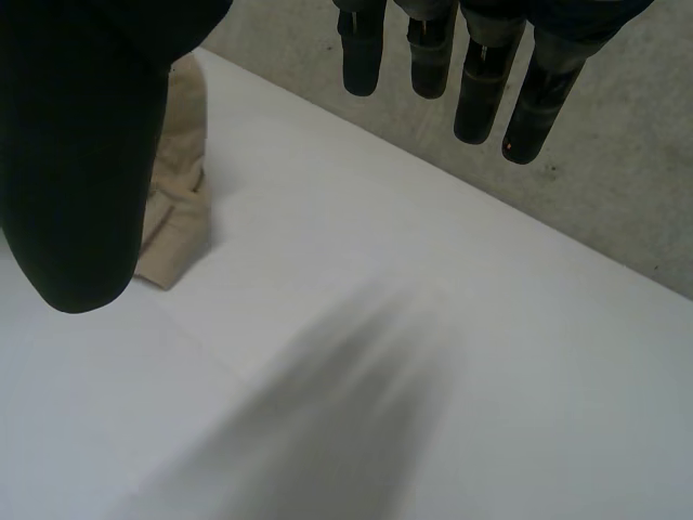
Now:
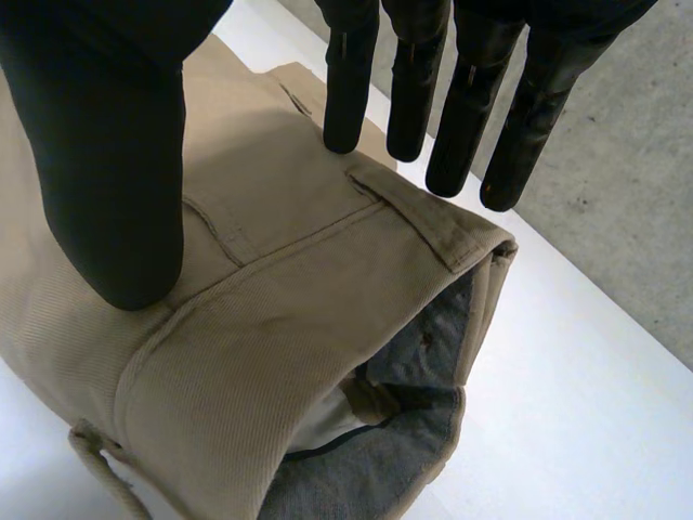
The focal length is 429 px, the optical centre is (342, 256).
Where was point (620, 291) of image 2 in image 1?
[613, 246]
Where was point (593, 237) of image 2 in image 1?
[572, 200]
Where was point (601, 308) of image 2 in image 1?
[597, 270]
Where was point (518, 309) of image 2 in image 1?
[509, 304]
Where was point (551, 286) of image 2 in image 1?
[541, 265]
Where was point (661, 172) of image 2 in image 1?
[618, 122]
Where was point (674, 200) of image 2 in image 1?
[639, 146]
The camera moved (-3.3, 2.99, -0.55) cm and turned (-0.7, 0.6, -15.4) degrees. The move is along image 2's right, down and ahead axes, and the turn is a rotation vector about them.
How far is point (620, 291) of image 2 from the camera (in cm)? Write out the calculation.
Same point in image 1: (613, 246)
Lens distortion: small
Corrected for the turn = (613, 246) rotated by (0.7, -0.6, 15.4) degrees = (600, 312)
Parallax in y = 312 - 291 = 21 px
Pixels from centre = 312 - 256 = 56 px
Depth = (focal length * move down - pixels from centre * move ahead) / parallax = (429 * 2.99 - 56 * (-0.55)) / 21 = (1282.71 - (-30.8)) / 21 = 1313.51 / 21 = 62.5 cm
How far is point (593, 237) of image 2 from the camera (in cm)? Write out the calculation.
Same point in image 1: (572, 200)
Lens distortion: small
Corrected for the turn = (572, 200) rotated by (0.7, -0.6, 15.4) degrees = (574, 257)
Parallax in y = 257 - 237 = 20 px
Pixels from centre = 257 - 256 = 1 px
Depth = (focal length * move down - pixels from centre * move ahead) / parallax = (429 * 2.99 - 1 * (-0.55)) / 20 = (1282.71 - (-0.55)) / 20 = 1283.26 / 20 = 64.2 cm
